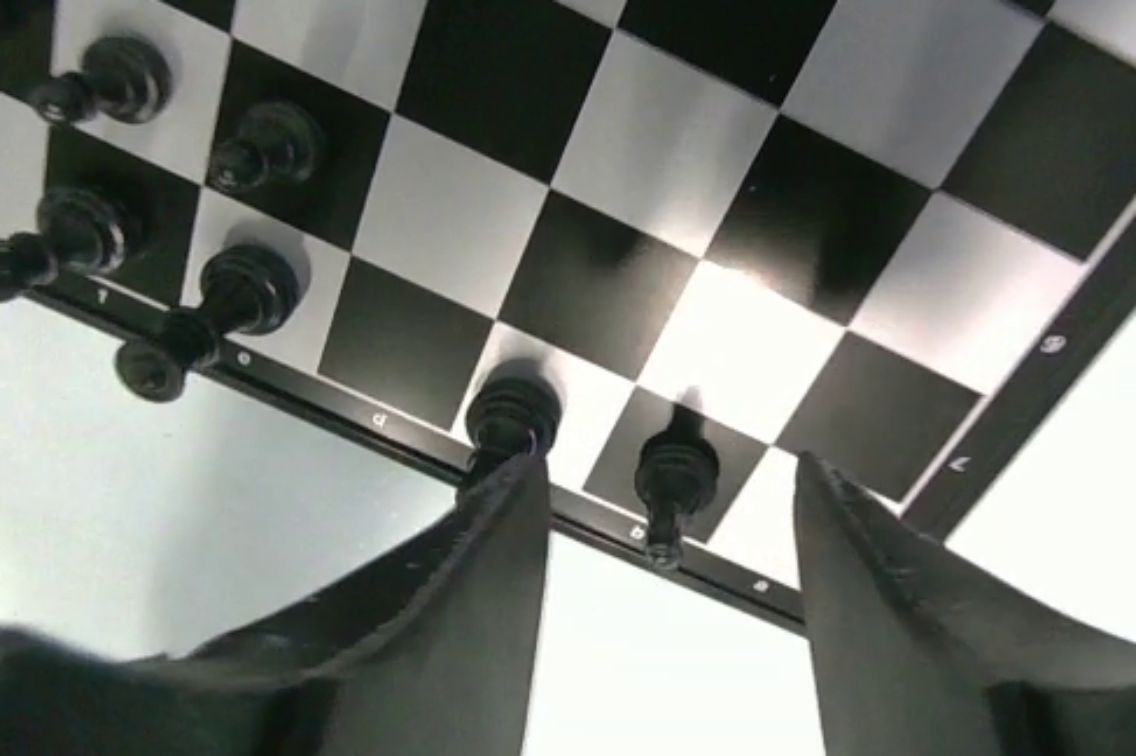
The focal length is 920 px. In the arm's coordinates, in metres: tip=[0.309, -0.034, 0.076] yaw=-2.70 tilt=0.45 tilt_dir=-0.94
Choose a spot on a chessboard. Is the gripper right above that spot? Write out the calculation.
Chessboard: at (803, 124)
Where the gripper would land: (691, 365)
Offset right in the picture ≈ 0.020 m
Offset up in the picture ≈ 0.049 m
Picture right, in the arm's axes = (cos(yaw), sin(yaw)) = (cos(-2.70), sin(-2.70)) = (-0.904, -0.427)
Picture up, in the arm's axes = (-sin(yaw), cos(yaw)) = (0.427, -0.904)
Move = offset right × picture right + offset up × picture up = 0.020 × (-0.904, -0.427) + 0.049 × (0.427, -0.904) = (0.003, -0.053) m
New position = tip + move = (0.309, -0.034) + (0.003, -0.053) = (0.312, -0.087) m
Distance to move = √(0.003² + (-0.053)²) = 0.053 m
Lined up (within 0.02 m)? 0.053 ≥ 0.02, so no
